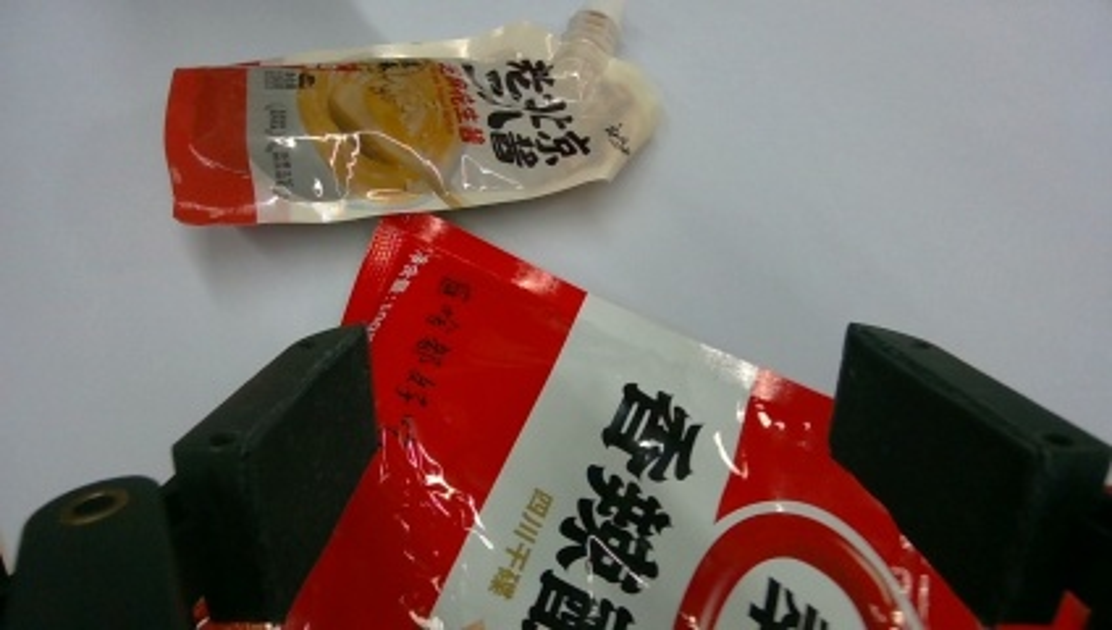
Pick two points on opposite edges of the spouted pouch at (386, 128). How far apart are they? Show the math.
Actual size ≈ 16.3 cm
Endpoints: (168, 164), (650, 85)
Size in the image = sqrt((650 - 168)^2 + (164 - 85)^2) = 488 px
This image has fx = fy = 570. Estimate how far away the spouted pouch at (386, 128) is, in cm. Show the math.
Distance from the camera = focal length * actual size / size in the image = 570 * 16.3 / 488 = 19.0 cm
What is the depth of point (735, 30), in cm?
25.3
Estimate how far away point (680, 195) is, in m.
0.21
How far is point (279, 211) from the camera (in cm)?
16.5
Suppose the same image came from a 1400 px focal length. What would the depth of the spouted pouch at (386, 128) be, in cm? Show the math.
Distance from the camera = focal length * actual size / size in the image = 1400 * 16.3 / 488 = 46.8 cm
